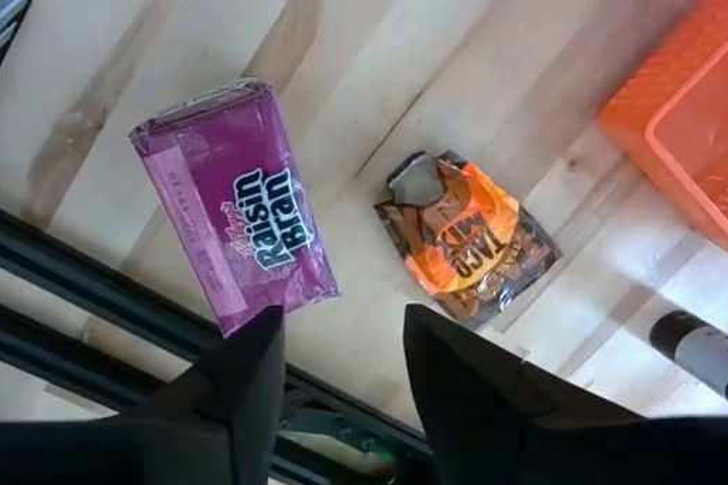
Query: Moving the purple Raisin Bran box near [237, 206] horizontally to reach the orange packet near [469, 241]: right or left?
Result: right
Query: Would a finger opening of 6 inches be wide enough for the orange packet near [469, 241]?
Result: yes
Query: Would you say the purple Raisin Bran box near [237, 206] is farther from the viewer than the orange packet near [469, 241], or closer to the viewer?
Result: closer
